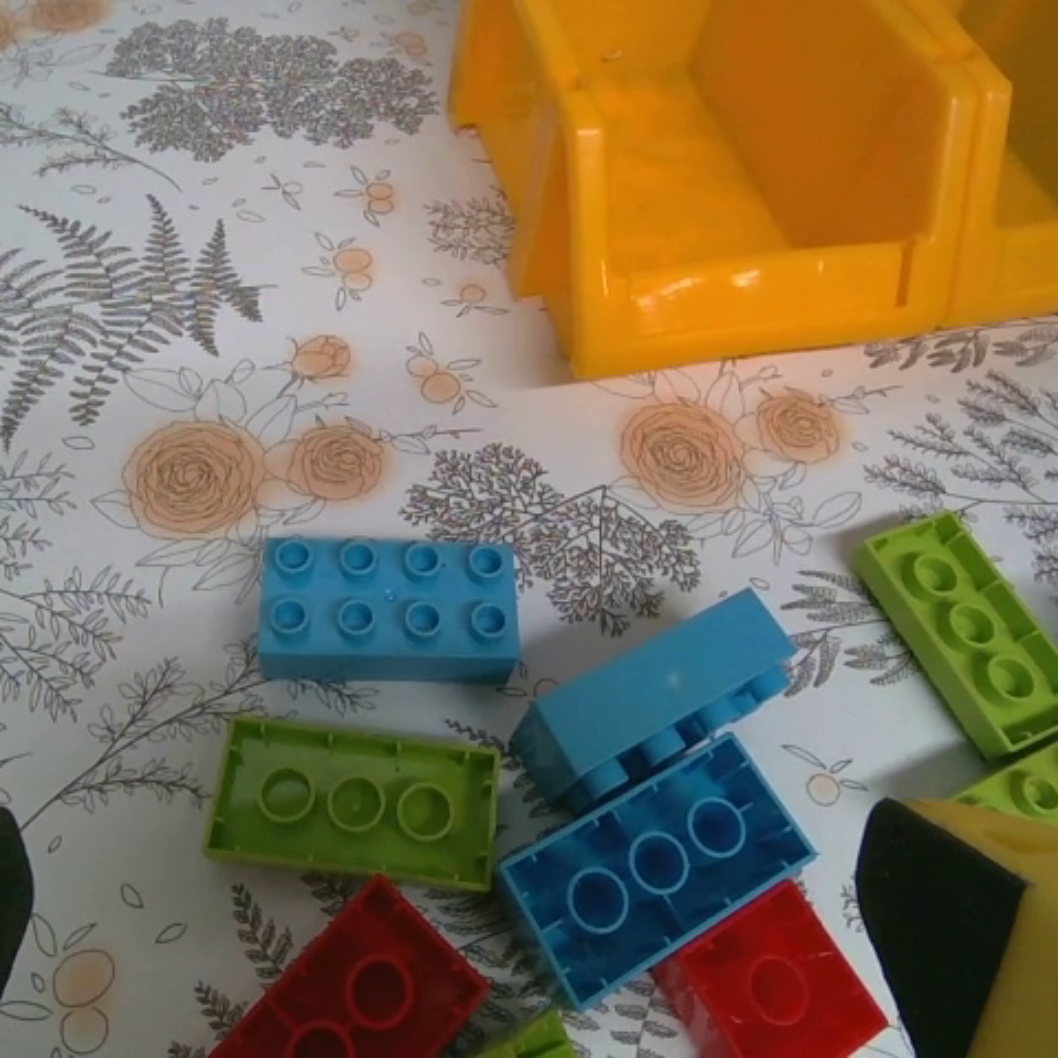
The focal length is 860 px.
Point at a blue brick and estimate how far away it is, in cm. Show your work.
Pixel: (389, 607)
Opposite edges: (261, 606), (516, 613)
Apparent size = √((516 − 261)² + (613 − 606)²) = 255 px
Physical size ≈ 6.1 cm
Depth = focal length × physical size ÷ apparent size = 860 × 6.1 ÷ 255 = 20.6 cm
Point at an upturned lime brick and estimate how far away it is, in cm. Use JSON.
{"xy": [355, 801], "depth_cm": 19.8}
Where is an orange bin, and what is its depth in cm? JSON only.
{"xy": [748, 289], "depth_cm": 24.8}
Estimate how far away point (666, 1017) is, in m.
0.188
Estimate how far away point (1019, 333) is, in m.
0.303
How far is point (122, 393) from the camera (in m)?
0.260
